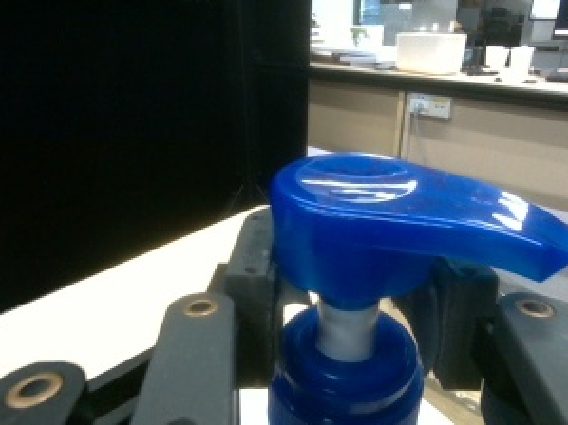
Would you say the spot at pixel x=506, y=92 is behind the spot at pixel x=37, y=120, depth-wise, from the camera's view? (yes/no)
No
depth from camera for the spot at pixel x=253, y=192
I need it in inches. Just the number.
66.5
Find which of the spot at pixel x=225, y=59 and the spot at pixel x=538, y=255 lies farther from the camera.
spot at pixel x=225, y=59
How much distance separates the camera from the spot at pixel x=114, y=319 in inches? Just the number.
19.6
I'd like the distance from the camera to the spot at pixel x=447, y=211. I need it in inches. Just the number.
2.7
